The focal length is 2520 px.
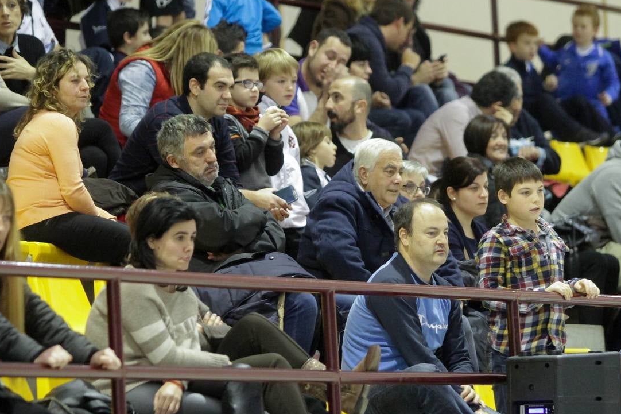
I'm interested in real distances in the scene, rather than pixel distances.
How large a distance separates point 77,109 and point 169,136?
1.95 ft

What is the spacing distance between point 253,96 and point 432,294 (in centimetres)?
398

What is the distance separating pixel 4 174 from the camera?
11455 mm

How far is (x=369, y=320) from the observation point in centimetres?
1002

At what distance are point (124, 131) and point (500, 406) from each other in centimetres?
365

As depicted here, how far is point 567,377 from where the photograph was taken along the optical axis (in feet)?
30.5

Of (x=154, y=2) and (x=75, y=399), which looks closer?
(x=75, y=399)

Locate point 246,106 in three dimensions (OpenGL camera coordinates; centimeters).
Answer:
(-33, 52, -1319)

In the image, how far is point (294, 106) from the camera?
15.7 metres

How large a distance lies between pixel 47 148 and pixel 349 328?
1.61 meters

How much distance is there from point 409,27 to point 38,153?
314 inches

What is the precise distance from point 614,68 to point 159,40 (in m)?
8.76

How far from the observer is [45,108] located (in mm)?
11167

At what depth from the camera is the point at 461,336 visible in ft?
34.8

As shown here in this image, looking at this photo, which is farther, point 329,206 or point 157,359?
point 329,206

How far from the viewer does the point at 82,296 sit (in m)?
10.3

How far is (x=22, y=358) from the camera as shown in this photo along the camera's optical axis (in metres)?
7.49

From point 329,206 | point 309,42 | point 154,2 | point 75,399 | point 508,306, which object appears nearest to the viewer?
point 75,399

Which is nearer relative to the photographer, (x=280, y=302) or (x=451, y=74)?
(x=280, y=302)

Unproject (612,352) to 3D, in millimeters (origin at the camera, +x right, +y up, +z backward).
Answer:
(1093, -528, -9131)

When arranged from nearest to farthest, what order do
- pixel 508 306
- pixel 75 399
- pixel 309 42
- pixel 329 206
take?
pixel 75 399 → pixel 508 306 → pixel 329 206 → pixel 309 42

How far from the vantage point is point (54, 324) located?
7.84 metres

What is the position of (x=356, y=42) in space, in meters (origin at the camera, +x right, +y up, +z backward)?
(0.31, 1.12, -17.19)
